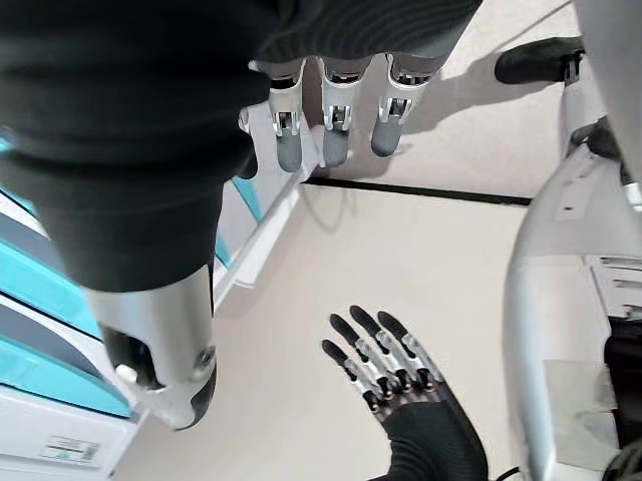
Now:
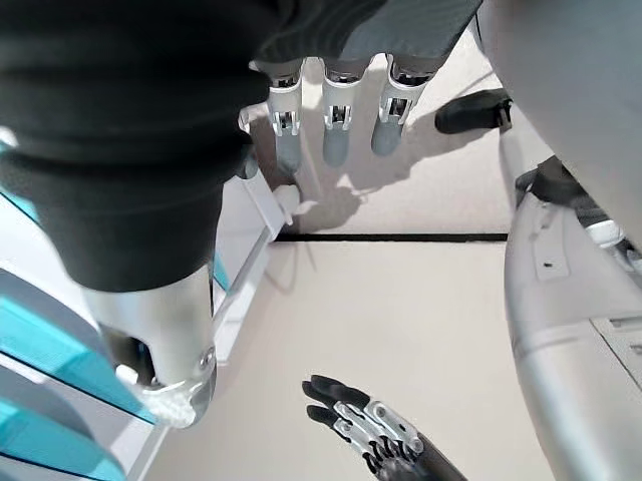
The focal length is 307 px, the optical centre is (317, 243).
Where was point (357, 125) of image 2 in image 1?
hidden
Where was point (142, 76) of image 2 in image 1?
on the gripper
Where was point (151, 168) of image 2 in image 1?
on the gripper
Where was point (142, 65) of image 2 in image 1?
on the gripper
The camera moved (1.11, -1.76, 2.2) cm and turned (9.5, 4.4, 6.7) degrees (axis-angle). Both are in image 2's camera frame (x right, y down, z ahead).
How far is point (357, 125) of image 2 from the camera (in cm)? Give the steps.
Same point in image 1: hidden, so can't triangulate
Depth ≈ 79.1 cm
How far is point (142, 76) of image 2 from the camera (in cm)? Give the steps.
Same point in image 1: it moves with the camera, so can't triangulate
Depth ≈ 4.3 cm
